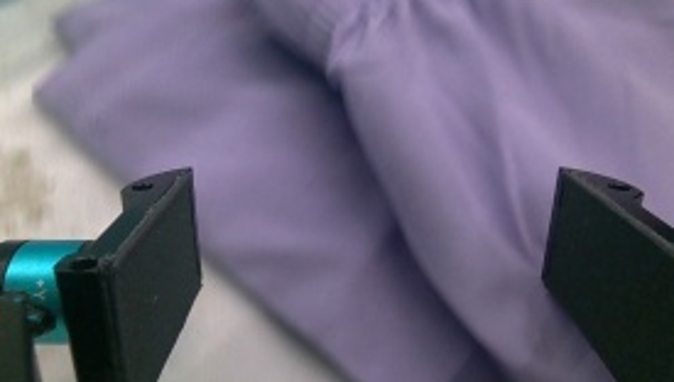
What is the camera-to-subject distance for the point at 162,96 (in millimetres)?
132

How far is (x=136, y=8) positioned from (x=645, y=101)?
14.0 centimetres

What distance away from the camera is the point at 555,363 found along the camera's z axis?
0.087m

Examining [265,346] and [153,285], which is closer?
[153,285]

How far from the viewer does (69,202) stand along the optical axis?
0.122m

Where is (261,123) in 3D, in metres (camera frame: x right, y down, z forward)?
(-0.019, -0.017, 0.135)

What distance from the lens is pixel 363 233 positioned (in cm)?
12.5

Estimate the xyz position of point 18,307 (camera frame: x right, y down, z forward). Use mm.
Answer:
(-39, 14, 64)

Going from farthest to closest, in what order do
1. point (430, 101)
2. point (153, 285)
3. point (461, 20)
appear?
1. point (461, 20)
2. point (430, 101)
3. point (153, 285)

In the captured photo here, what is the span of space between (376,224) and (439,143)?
3.5 centimetres

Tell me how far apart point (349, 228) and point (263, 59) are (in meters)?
0.052

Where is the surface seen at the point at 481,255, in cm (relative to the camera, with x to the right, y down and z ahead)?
(2.5, 1.1, 9.3)

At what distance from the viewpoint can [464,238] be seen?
9.3cm

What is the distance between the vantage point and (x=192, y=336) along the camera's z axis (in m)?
0.110

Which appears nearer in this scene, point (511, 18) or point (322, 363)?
point (322, 363)

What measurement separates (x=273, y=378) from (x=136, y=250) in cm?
4.9

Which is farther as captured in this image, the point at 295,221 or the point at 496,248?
the point at 295,221

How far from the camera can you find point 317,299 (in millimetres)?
117

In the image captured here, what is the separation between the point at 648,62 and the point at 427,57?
69 mm

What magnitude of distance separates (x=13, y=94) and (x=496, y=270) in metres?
0.125

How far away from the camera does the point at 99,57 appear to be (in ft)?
0.447

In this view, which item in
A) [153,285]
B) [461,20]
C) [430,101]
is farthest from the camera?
[461,20]

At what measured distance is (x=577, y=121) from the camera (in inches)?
4.88
